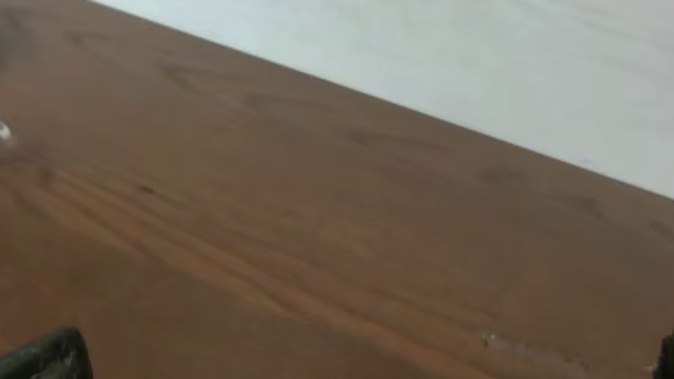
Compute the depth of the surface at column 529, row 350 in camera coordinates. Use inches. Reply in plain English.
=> From the look of it, the surface at column 529, row 350 is 14 inches from the camera.
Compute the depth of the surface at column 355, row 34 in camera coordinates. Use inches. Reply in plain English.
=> From the look of it, the surface at column 355, row 34 is 25 inches from the camera.
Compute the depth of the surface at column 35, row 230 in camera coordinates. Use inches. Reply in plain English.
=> From the look of it, the surface at column 35, row 230 is 14 inches from the camera.
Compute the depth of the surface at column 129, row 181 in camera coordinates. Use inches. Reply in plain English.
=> From the look of it, the surface at column 129, row 181 is 16 inches from the camera.
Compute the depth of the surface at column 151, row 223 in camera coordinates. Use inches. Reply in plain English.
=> From the look of it, the surface at column 151, row 223 is 15 inches from the camera.
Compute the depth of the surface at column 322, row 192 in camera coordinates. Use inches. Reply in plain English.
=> From the look of it, the surface at column 322, row 192 is 18 inches from the camera.
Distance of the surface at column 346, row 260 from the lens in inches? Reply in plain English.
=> The camera depth at the surface at column 346, row 260 is 16 inches.
